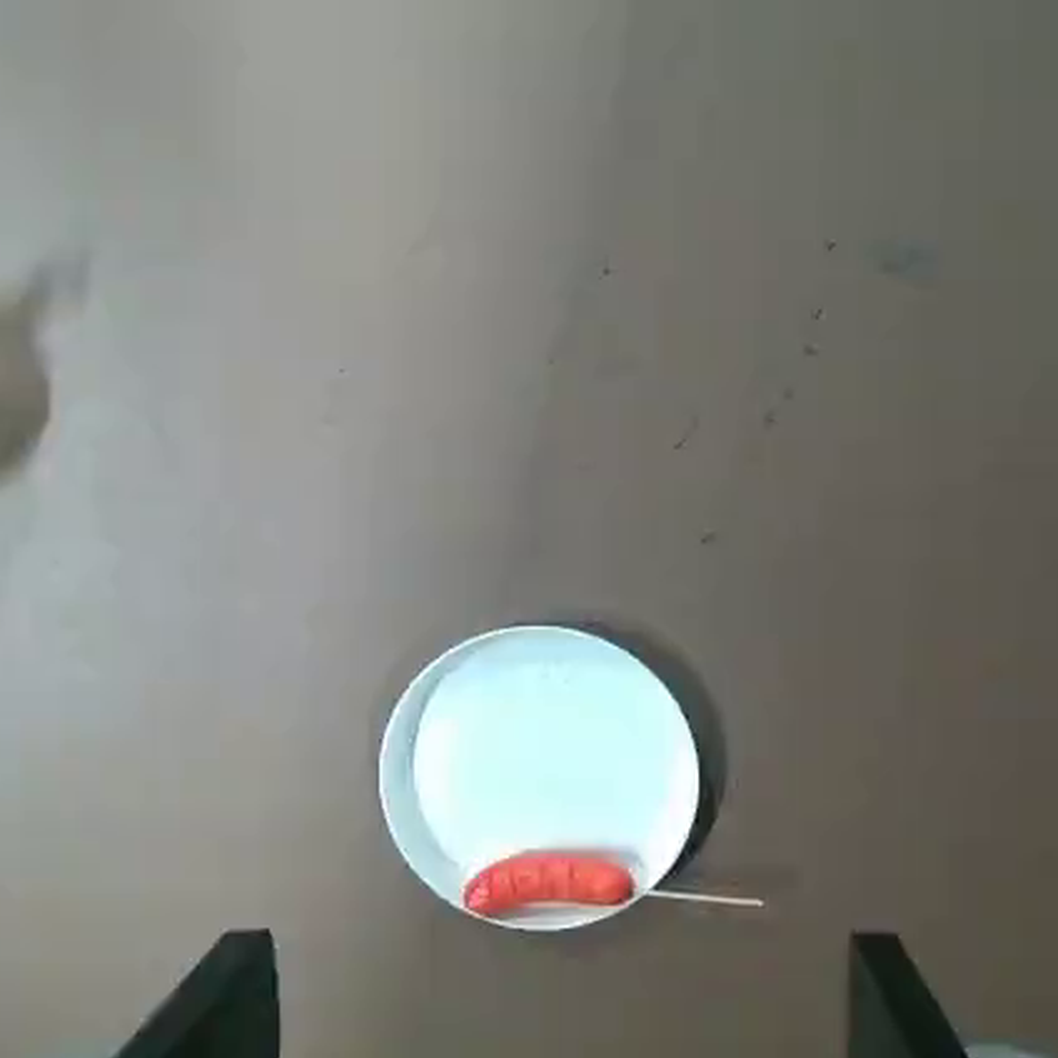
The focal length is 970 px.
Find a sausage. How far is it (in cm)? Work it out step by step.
Position in the image: (582, 879)
Edge pixels: (468, 887), (630, 873)
Span in pixels = sqrt((630 - 468)^2 + (887 - 873)^2) = 163 px
True span: about 9.4 cm
Depth = focal length * true span / span in pixels = 970 * 9.4 / 163 = 55.9 cm
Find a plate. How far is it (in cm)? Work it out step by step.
Position in the image: (532, 737)
Edge pixels: (380, 778), (697, 778)
Span in pixels = 697 - 380 = 317 px
True span: about 18.3 cm
Depth = focal length * true span / span in pixels = 970 * 18.3 / 317 = 56.0 cm
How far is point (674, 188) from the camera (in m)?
0.517
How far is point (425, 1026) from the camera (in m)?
0.601
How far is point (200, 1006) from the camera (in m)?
0.114
